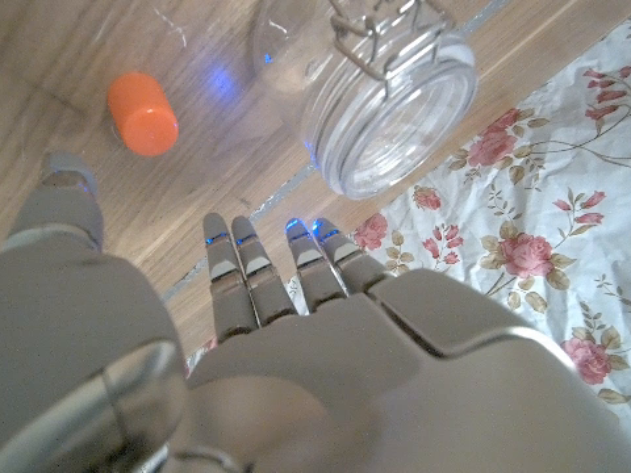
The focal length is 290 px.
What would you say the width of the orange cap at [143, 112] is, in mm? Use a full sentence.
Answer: Edge to edge, the orange cap at [143, 112] spans 25 mm.
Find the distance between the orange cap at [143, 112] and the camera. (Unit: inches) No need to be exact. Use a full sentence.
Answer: The depth of the orange cap at [143, 112] is 5 in.
